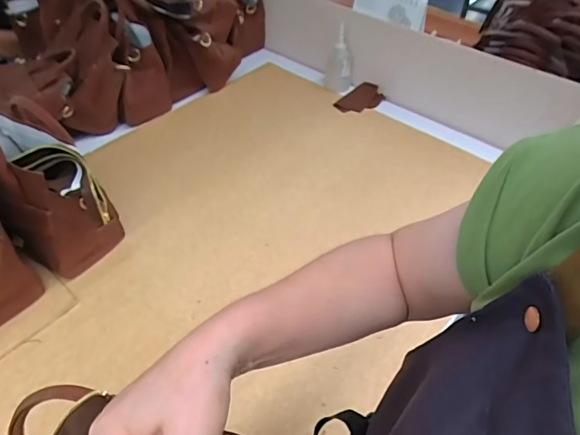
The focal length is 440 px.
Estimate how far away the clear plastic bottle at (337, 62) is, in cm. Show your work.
Edges: (340, 23), (340, 93)
True span ~ 17.2 cm
Span in pixels = 93 - 23 = 70 px
Depth = focal length * true span / span in pixels = 440 * 17.2 / 70 = 108.1 cm
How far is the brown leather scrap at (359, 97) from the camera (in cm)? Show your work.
Edges: (341, 111), (377, 85)
True span ~ 11.0 cm
Span in pixels = sqrt((377 - 341)**2 + (111 - 85)**2) = 44 px
Depth = focal length * true span / span in pixels = 440 * 11.0 / 44 = 110.0 cm
